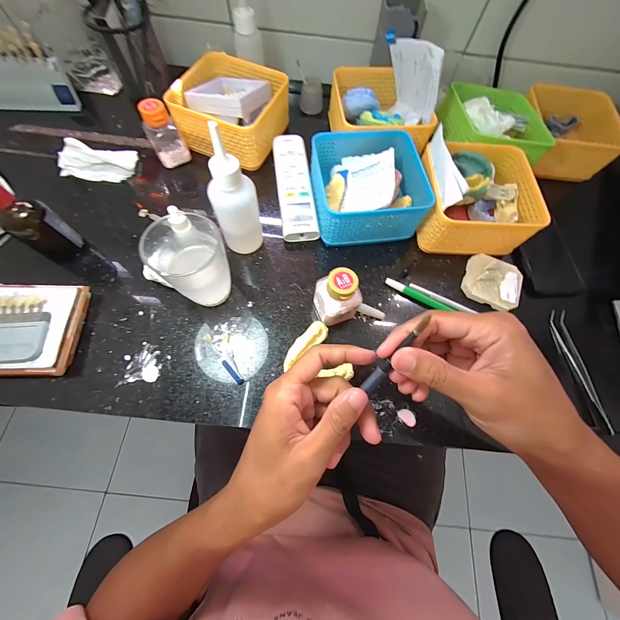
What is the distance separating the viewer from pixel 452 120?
0.383m

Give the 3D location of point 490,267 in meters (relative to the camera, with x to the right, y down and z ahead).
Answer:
(0.227, -0.053, 0.333)

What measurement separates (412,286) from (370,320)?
0.069m

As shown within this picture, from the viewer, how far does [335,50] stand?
0.486m

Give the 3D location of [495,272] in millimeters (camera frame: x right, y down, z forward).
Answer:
(236, -48, 336)

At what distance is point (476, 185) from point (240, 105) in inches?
12.44

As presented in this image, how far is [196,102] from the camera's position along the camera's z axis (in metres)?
0.362

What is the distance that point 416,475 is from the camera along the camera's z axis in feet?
1.561

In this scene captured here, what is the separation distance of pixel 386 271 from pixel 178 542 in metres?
0.331

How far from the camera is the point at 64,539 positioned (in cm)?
106.8

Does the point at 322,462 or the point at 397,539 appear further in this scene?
the point at 397,539

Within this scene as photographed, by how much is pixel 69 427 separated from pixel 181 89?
1348 millimetres

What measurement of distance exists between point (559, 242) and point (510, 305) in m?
0.174

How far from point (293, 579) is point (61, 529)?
1.391 metres

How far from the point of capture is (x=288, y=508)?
17.0 centimetres

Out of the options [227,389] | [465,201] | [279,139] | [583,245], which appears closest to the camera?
[227,389]

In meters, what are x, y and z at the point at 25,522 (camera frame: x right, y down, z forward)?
(-1.042, 0.779, 0.968)

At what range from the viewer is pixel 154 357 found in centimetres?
28.6

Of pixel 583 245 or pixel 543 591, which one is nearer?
pixel 543 591

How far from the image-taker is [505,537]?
374 millimetres

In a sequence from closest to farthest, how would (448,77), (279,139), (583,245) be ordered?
(279,139) < (583,245) < (448,77)

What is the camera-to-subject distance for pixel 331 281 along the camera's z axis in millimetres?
252

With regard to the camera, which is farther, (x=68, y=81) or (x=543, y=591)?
(x=68, y=81)
